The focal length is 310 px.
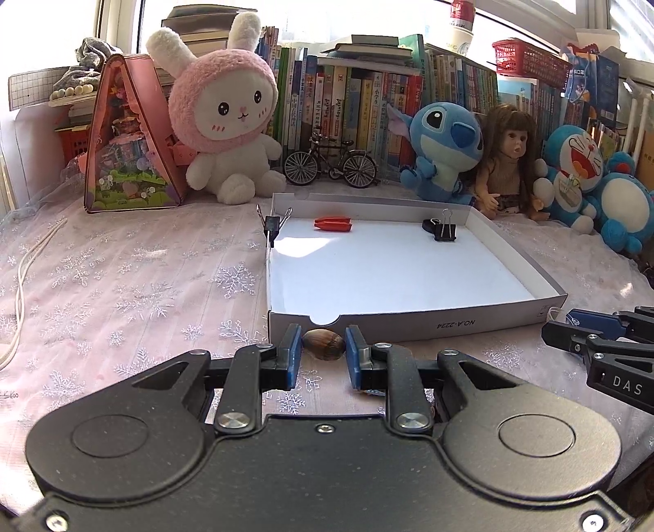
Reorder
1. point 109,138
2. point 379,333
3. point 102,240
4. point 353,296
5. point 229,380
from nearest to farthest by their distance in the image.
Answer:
point 229,380, point 379,333, point 353,296, point 102,240, point 109,138

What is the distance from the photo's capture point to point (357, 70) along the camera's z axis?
1.694 ft

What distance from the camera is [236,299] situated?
0.840 feet

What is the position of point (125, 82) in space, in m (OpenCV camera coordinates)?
(-0.272, -0.240, 0.298)

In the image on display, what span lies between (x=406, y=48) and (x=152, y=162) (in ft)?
1.612

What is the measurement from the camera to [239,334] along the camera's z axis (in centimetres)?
22.2

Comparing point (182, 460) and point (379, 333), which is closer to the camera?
point (182, 460)

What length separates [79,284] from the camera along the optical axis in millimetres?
239

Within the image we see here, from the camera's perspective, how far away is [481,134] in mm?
467

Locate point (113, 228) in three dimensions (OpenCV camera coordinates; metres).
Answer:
(-0.287, -0.041, 0.341)

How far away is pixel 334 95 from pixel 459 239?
359 mm

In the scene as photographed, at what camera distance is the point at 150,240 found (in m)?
0.326

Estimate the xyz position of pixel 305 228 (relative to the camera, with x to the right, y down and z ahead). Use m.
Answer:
(-0.024, -0.036, 0.375)

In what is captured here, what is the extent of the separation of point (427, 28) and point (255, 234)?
702 mm

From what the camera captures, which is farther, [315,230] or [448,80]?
[448,80]

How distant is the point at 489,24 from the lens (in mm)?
559

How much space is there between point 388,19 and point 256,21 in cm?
42.8

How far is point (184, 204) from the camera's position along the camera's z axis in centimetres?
42.0

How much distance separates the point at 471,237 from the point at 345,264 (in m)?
0.217

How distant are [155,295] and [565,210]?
0.753 metres

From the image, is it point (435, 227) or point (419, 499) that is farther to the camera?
point (435, 227)

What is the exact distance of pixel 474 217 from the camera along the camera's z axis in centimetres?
42.4

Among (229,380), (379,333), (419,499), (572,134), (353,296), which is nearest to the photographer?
(419,499)
